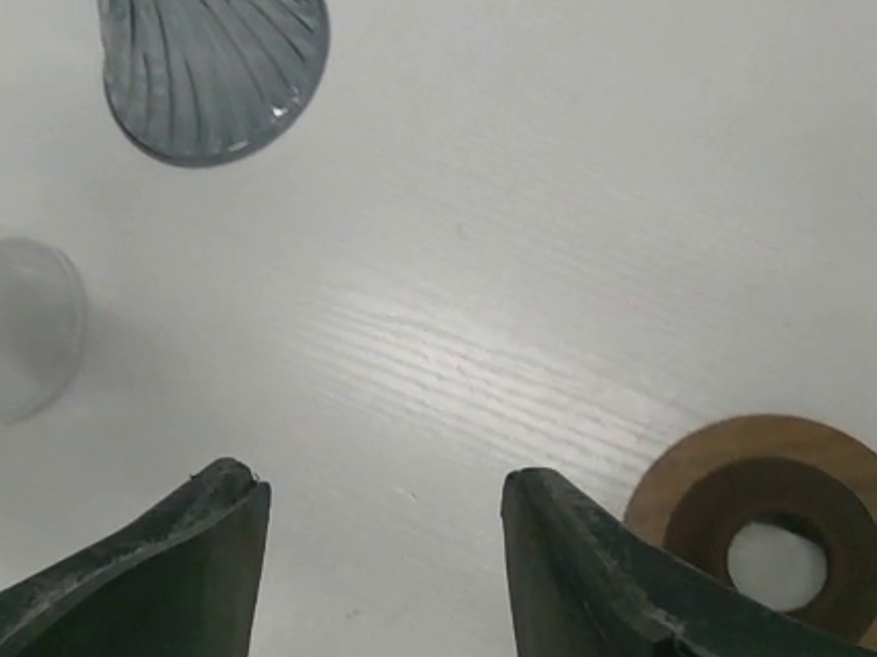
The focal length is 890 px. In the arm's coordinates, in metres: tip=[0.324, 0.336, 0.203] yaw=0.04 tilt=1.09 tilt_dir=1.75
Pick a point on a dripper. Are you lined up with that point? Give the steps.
Dripper: at (211, 33)
Spot straight below the gripper: (524, 525)
Gap right in the picture: about -0.114 m
Gap up in the picture: about 0.193 m
Picture right, in the arm's axes = (cos(yaw), sin(yaw)) = (cos(0.04), sin(0.04)) = (0.999, 0.040)
Picture up, in the arm's axes = (-sin(yaw), cos(yaw)) = (-0.040, 0.999)
Move = gap right * picture right + gap up * picture up = -0.114 * (0.999, 0.040) + 0.193 * (-0.040, 0.999) = (-0.122, 0.188) m
New position = tip + move = (0.324, 0.336) + (-0.122, 0.188) = (0.202, 0.524) m
Length of the move = sqrt((-0.122)^2 + 0.188^2) = 0.224 m
Lined up (within 0.02 m)? 0.224 >= 0.02, so no
